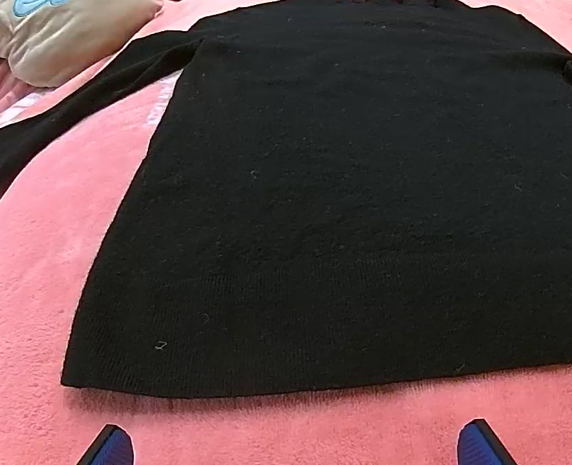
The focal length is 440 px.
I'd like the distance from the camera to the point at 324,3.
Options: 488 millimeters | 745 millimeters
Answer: 488 millimeters
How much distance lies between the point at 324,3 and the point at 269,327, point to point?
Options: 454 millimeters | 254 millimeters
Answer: 454 millimeters
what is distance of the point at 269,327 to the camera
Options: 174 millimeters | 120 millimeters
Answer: 174 millimeters
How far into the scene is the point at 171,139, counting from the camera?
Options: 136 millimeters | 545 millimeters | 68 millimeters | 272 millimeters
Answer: 272 millimeters
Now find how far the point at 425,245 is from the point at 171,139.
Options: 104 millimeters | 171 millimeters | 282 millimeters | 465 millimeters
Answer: 171 millimeters
